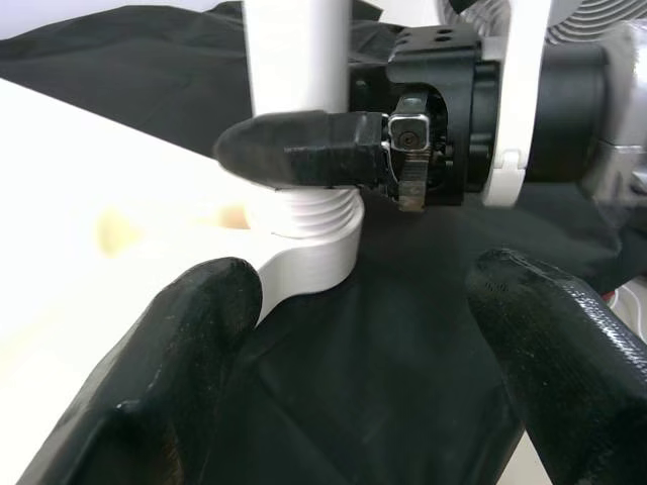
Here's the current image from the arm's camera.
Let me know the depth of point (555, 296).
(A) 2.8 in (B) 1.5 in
A
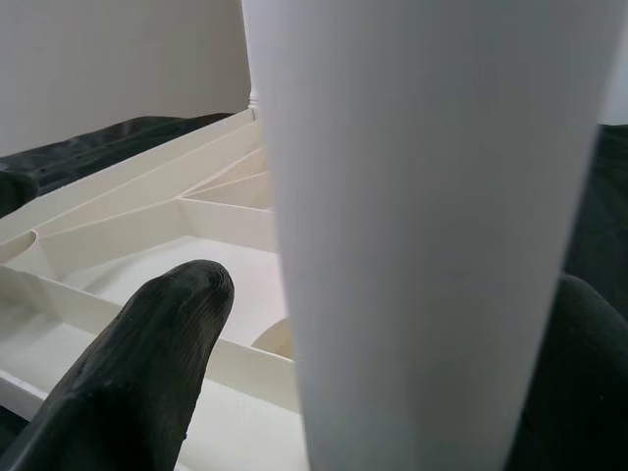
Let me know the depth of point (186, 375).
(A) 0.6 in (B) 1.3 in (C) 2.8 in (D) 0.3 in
C
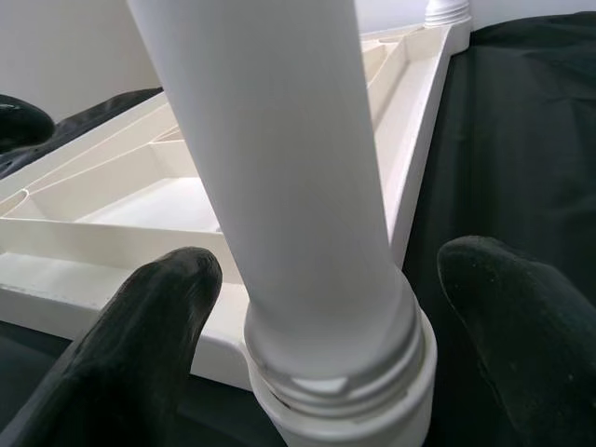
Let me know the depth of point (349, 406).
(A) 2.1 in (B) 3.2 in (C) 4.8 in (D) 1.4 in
B
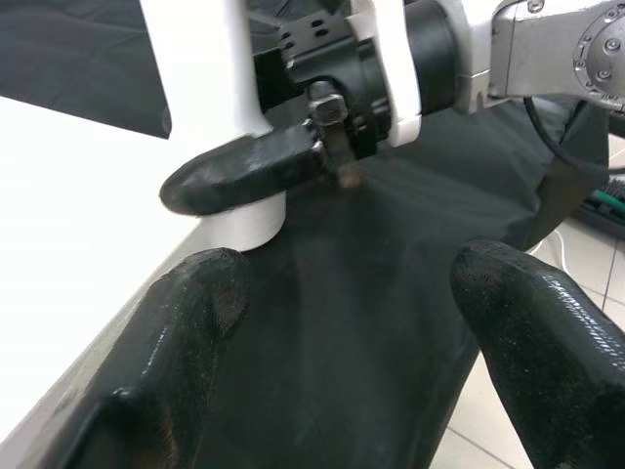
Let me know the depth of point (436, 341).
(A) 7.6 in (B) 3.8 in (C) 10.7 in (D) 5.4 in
A
